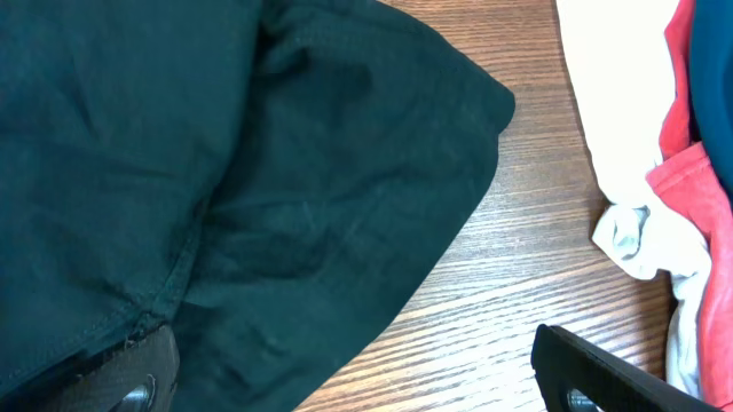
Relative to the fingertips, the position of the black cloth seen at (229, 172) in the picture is higher.
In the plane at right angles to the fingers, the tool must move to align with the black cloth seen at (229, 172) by 2.8 inches left and 0.2 inches up.
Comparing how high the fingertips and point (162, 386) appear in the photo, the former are higher.
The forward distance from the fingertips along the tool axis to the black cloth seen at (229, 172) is 4.4 inches.
